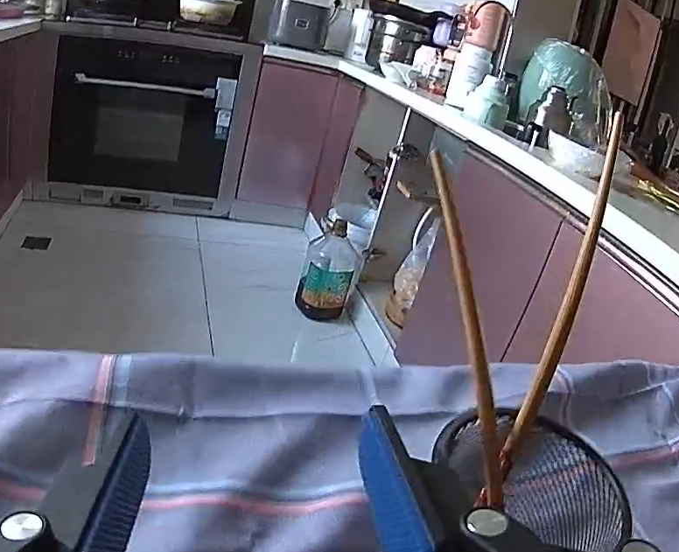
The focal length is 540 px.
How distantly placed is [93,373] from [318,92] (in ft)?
6.736

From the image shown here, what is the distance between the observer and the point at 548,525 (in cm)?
27.4

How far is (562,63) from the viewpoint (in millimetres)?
1446

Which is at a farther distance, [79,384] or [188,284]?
[188,284]

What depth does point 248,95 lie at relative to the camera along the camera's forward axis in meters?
2.093

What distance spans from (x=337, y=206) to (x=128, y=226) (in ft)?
2.788

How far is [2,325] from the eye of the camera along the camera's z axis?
51.51 inches

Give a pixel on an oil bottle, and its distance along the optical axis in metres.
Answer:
(325,279), 1.751 metres

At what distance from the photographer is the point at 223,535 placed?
0.217 m

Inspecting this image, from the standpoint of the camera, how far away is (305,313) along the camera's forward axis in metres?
1.820

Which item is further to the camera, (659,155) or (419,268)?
(659,155)

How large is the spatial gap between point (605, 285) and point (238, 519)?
2.570 ft

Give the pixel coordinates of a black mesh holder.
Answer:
(556, 498)

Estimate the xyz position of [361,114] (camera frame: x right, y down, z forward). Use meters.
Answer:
(0.095, -0.608, 1.974)

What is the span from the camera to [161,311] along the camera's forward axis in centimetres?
160.9

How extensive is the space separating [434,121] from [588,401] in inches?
47.65

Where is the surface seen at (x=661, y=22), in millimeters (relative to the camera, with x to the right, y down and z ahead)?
(2469, -1844, 3158)

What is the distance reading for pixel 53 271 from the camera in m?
1.621

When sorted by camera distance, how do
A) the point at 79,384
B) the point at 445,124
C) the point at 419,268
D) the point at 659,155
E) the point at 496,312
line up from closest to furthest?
the point at 79,384, the point at 496,312, the point at 445,124, the point at 419,268, the point at 659,155
